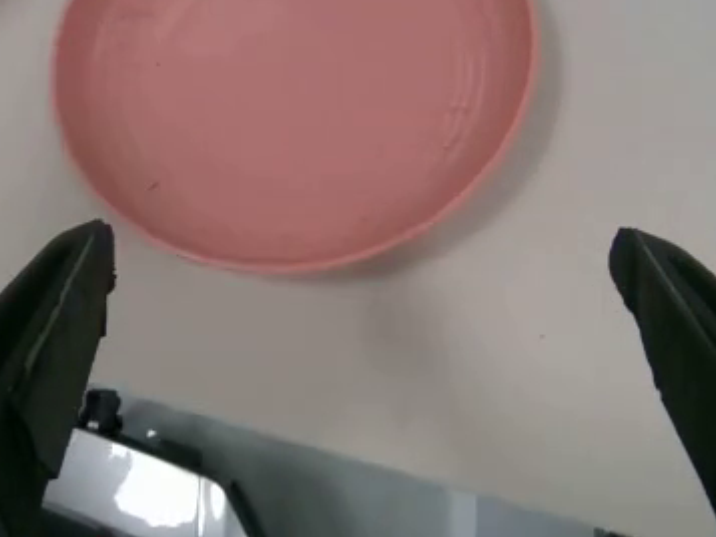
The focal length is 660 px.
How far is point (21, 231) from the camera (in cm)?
25.7
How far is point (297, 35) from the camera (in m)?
0.275
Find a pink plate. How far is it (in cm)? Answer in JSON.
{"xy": [295, 55], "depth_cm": 27.3}
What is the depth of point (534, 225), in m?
0.244
